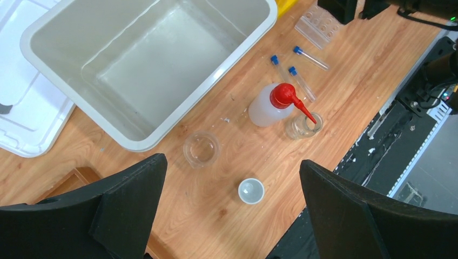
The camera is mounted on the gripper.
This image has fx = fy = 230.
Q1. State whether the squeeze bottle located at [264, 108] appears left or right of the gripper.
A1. Right for the squeeze bottle located at [264, 108].

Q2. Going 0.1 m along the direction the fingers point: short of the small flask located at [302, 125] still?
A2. yes

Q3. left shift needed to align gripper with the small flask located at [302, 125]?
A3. no

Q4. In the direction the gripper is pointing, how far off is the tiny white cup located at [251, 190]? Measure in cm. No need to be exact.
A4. 11 cm or so.

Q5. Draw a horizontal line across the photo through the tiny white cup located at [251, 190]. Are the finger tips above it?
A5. Yes.

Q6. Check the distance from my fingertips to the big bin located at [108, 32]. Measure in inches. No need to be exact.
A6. Close to 14 in.

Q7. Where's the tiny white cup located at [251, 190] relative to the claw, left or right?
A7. Right.

